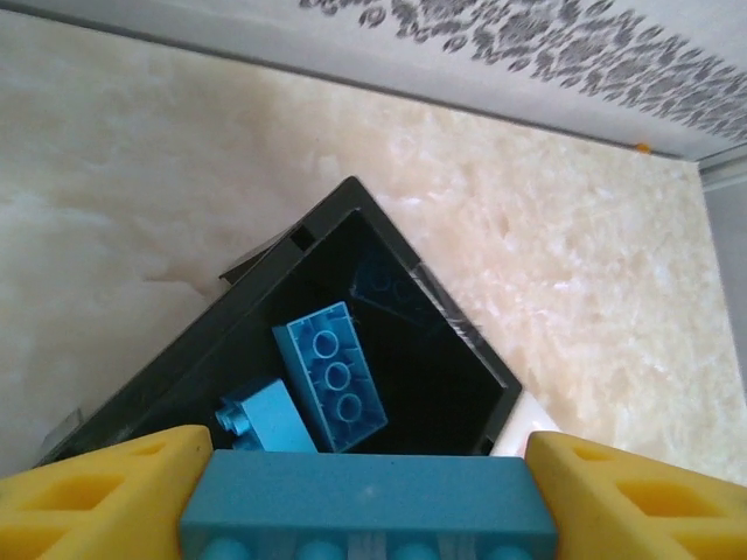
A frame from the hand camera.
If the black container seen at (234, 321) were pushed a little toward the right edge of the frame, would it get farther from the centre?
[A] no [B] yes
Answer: A
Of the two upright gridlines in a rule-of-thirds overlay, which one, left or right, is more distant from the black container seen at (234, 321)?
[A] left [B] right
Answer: B
